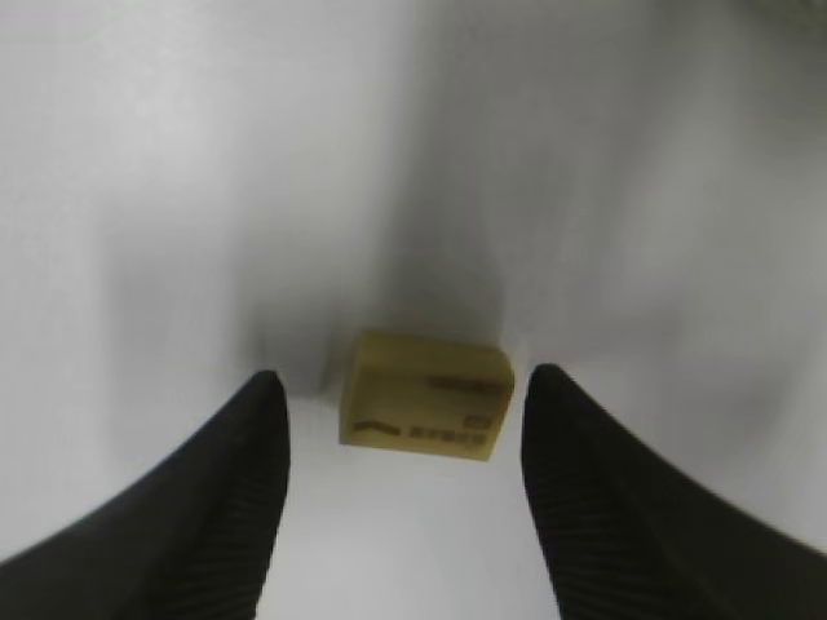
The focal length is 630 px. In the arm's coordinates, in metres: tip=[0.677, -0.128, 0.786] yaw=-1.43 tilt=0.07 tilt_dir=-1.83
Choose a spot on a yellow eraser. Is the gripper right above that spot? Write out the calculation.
Yellow eraser: pixel (420, 394)
Going straight down, the gripper lands at: (410, 413)
Gap right in the picture ≈ 0.002 m
Gap up in the picture ≈ 0.005 m
Picture right, in the arm's axes = (cos(yaw), sin(yaw)) = (cos(-1.43), sin(-1.43)) = (0.140, -0.990)
Picture up, in the arm's axes = (-sin(yaw), cos(yaw)) = (0.990, 0.140)
Move = gap right · picture right + gap up · picture up = 0.002 · (0.140, -0.990) + 0.005 · (0.990, 0.140) = (0.005, -0.001) m
New position = tip + move = (0.677, -0.128) + (0.005, -0.001) = (0.682, -0.129) m
Length of the move = √(0.005² + (-0.001)²) = 0.005 m
Lined up (within 0.02 m)? 0.005 < 0.02, so yes
